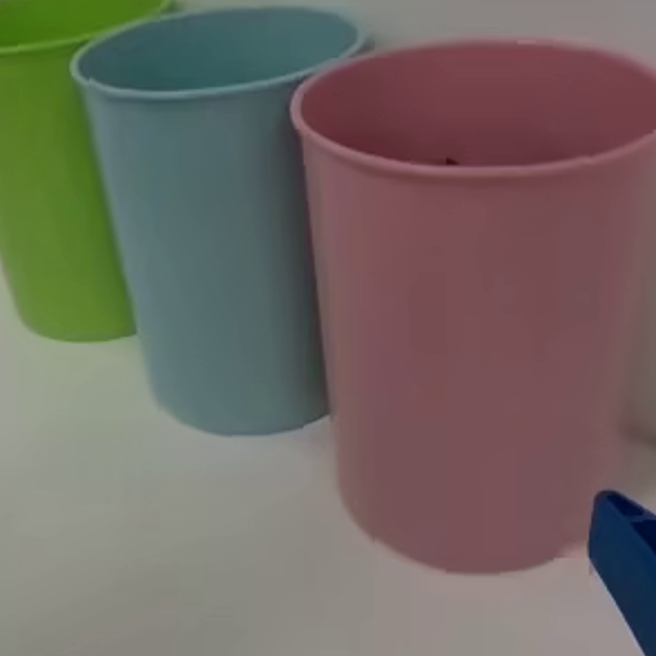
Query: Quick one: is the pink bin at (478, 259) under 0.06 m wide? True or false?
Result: False.
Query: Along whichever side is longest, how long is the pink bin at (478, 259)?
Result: It's 0.264 m long.
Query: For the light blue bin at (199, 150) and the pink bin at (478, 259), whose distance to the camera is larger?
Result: The light blue bin, it's more distant.
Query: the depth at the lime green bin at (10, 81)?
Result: That's 0.536 m.
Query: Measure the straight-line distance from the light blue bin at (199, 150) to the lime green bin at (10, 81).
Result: The distance is about 0.168 m.
